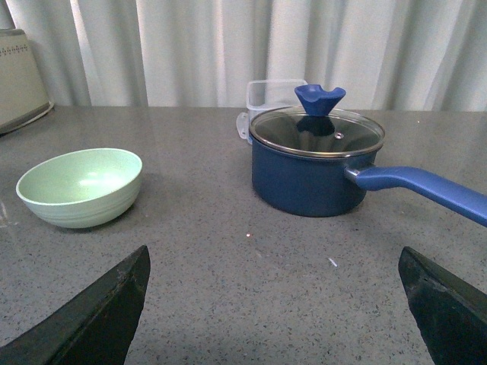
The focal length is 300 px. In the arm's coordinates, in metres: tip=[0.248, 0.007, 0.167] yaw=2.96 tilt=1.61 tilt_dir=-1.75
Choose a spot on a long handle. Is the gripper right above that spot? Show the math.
Long handle: pixel (469, 203)
Spot straight below the gripper: below the image
Offset right in the image ≈ 0.167 m
Offset up in the image ≈ 0.125 m
Image right, in the arm's axes = (cos(yaw), sin(yaw)) = (cos(2.96), sin(2.96)) = (-0.984, 0.181)
Image up, in the arm's axes = (-sin(yaw), cos(yaw)) = (-0.181, -0.984)
Move = offset right * image right + offset up * image up = 0.167 * (-0.984, 0.181) + 0.125 * (-0.181, -0.984) = (-0.187, -0.093) m
Target = tip + move = (0.248, 0.007) + (-0.187, -0.093) = (0.061, -0.086) m
Distance to move = sqrt((-0.187)^2 + (-0.093)^2) = 0.209 m
Lined up (within 0.02 m)? 0.209 >= 0.02, so no
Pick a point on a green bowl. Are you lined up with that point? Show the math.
Green bowl: pixel (80, 189)
Spot straight below the gripper: below the image
Offset right in the image ≈ -0.233 m
Offset up in the image ≈ 0.277 m
Image right, in the arm's axes = (cos(yaw), sin(yaw)) = (cos(2.96), sin(2.96)) = (-0.984, 0.181)
Image up, in the arm's axes = (-sin(yaw), cos(yaw)) = (-0.181, -0.984)
Move = offset right * image right + offset up * image up = -0.233 * (-0.984, 0.181) + 0.277 * (-0.181, -0.984) = (0.179, -0.315) m
Target = tip + move = (0.248, 0.007) + (0.179, -0.315) = (0.427, -0.308) m
Distance to move = sqrt(0.179^2 + (-0.315)^2) = 0.362 m
Lined up (within 0.02 m)? 0.362 >= 0.02, so no
